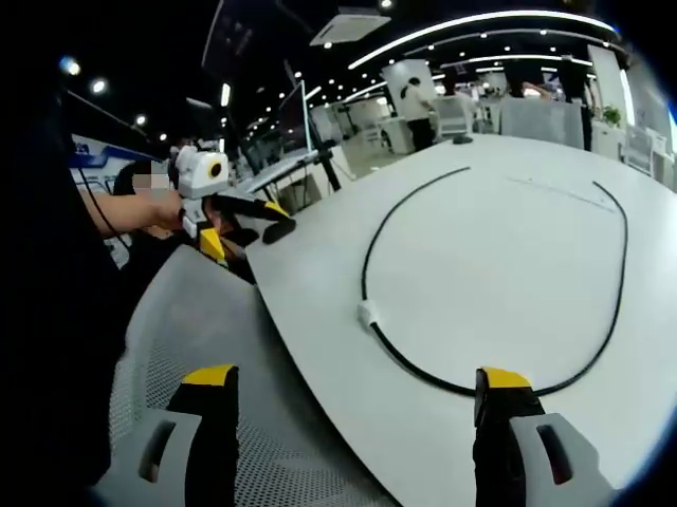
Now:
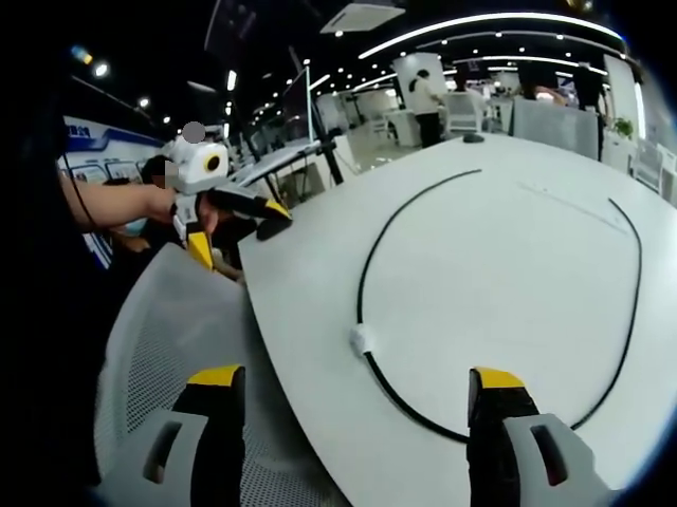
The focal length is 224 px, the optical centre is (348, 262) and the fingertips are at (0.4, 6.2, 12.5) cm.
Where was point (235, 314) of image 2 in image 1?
[248, 309]
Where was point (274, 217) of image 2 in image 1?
[277, 218]
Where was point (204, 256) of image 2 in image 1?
[217, 250]
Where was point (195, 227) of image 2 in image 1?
[205, 225]
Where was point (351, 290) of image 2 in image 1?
[355, 281]
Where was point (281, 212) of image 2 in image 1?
[284, 214]
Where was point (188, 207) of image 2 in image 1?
[196, 209]
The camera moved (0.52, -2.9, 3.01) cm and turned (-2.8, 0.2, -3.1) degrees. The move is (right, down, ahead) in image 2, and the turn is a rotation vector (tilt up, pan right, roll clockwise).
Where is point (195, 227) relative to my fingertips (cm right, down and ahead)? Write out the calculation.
Match in image 1: (205, 225)
Lens distortion: large, but it has little effect on this depth
Without the rotation = (205, 225) rotated by (2.8, -0.2, 3.1) degrees = (205, 206)
Parallax in y = 206 − 227 = -21 px
Pixels from centre = 206 − 262 = -56 px
Depth = (focal length × move down − pixels from centre × move ahead) ÷ parallax = (224 × (-2.9) − (-56) × 3.01) ÷ (-21) = (-649.6 − (-168.56)) ÷ (-21) = -481.04 ÷ (-21) = 22.9 cm
Right of the camera ≈ -19.2 cm
Down from the camera ≈ -4.4 cm
From the fingertips = (right, down, depth) − fingertips = (-19.2, -4.4, 22.9) − (0.4, 6.2, 12.5) = (-19.6, -10.6, 10.4) cm
Between the fingers? no
